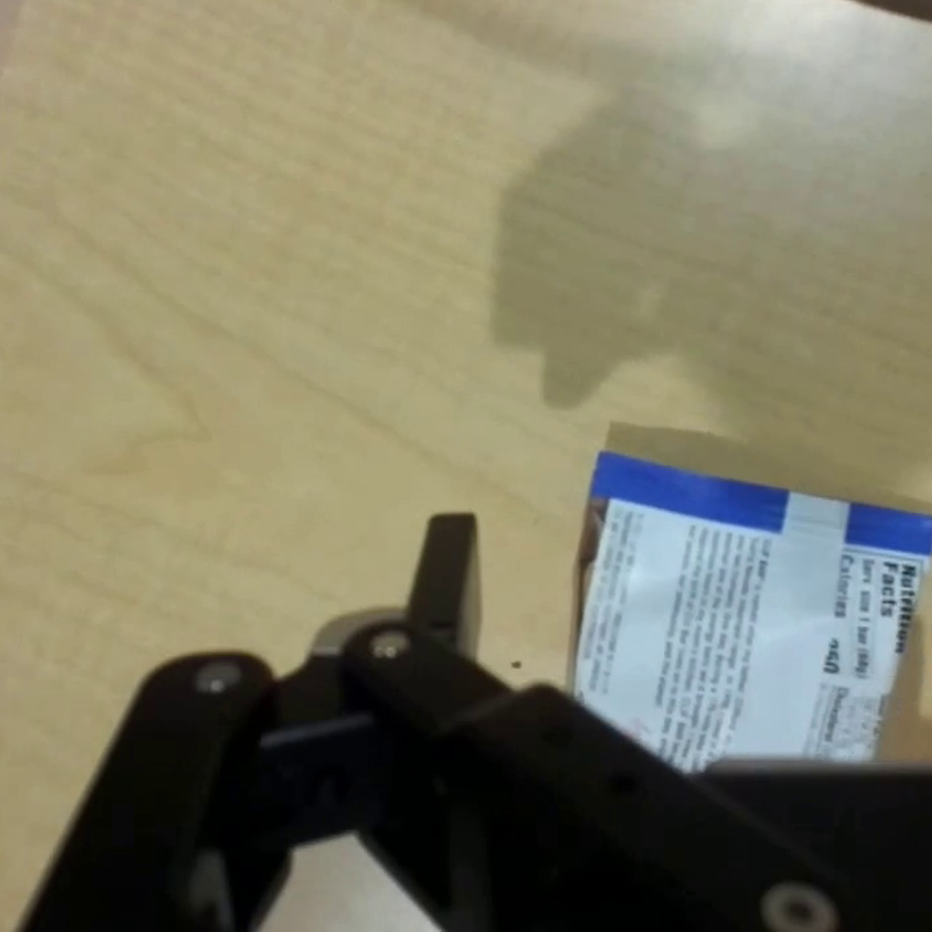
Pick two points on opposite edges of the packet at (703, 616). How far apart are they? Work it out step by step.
Physical span ≈ 7.0 cm
Edges: (580, 590), (902, 659)
Span in the image = √((902 - 580)² + (659 - 590)²) = 329 px
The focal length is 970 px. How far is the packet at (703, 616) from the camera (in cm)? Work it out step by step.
Depth = focal length · physical span / span in the image = 970 · 7.0 / 329 = 20.6 cm
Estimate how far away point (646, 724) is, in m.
0.21
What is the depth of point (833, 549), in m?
0.21
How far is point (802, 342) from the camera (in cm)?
21.1
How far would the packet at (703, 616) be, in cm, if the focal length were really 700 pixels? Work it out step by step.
Depth = focal length · physical span / span in the image = 700 · 7.0 / 329 = 14.9 cm
